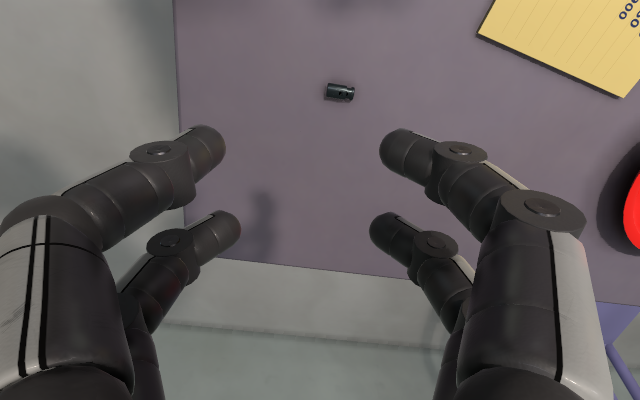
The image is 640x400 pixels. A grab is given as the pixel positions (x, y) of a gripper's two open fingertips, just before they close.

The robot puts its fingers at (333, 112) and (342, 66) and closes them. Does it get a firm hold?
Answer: Yes

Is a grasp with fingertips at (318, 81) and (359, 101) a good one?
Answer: Yes

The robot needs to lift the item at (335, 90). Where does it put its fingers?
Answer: [[336, 107], [344, 72]]

